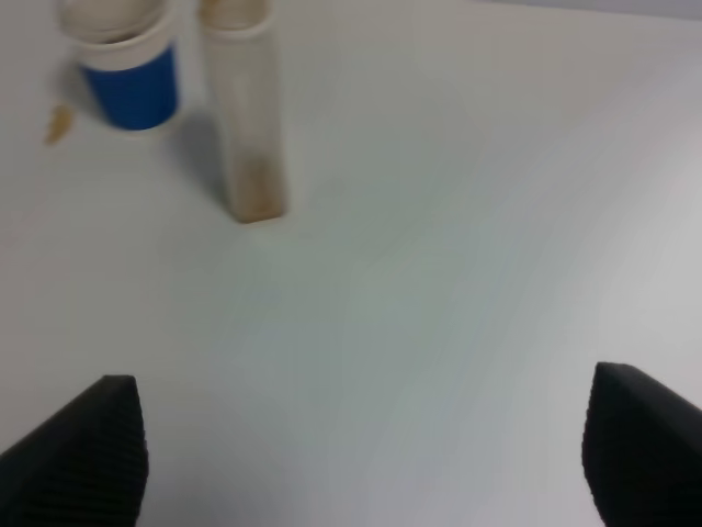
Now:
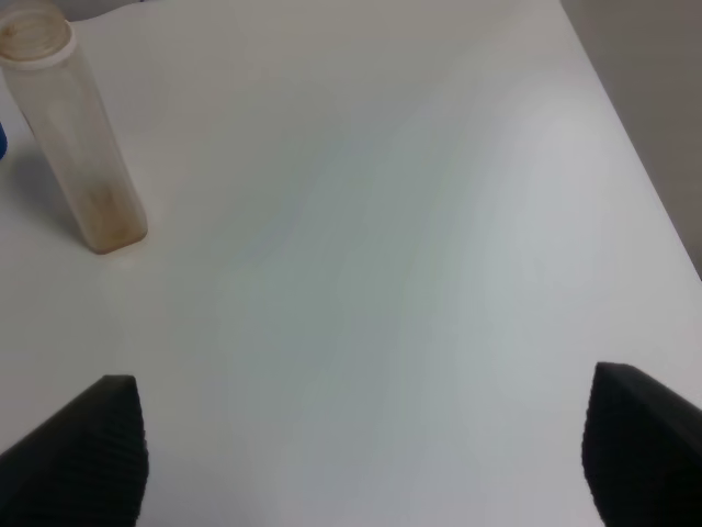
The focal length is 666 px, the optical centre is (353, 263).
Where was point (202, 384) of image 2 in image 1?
[312, 367]
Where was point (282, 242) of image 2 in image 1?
[414, 248]
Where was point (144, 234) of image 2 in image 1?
[285, 211]
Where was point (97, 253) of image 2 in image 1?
[239, 222]
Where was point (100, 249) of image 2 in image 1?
[243, 219]
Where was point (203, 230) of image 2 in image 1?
[341, 220]
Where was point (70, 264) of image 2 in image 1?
[215, 226]
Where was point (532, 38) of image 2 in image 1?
out of view
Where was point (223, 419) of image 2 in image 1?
[325, 406]
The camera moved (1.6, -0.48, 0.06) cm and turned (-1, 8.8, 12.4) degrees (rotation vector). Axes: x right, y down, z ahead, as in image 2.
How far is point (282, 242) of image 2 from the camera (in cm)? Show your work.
Match in image 1: (414, 248)
Lens distortion: small
Without the rotation = (414, 248) rotated by (1, -8.8, -12.4) degrees = (306, 235)
Shift in x = 306 - 282 = 24 px
Pixels from centre = 306 - 353 = -47 px
Depth = (focal length * move right - pixels from centre * move ahead) / shift = (666 * 1.6 - (-47) * 0.06) / 24 = (1065.6 - (-2.82)) / 24 = 1068.42 / 24 = 44.5 cm
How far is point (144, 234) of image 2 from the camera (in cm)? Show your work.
Match in image 1: (285, 211)
Lens distortion: small
Without the rotation = (285, 211) rotated by (1, -8.8, -12.4) degrees = (168, 225)
Shift in x = 168 - 144 = 24 px
Pixels from centre = 168 - 353 = -185 px
Depth = (focal length * move right - pixels from centre * move ahead) / shift = (666 * 1.6 - (-185) * 0.06) / 24 = (1065.6 - (-11.1)) / 24 = 1076.7 / 24 = 44.9 cm
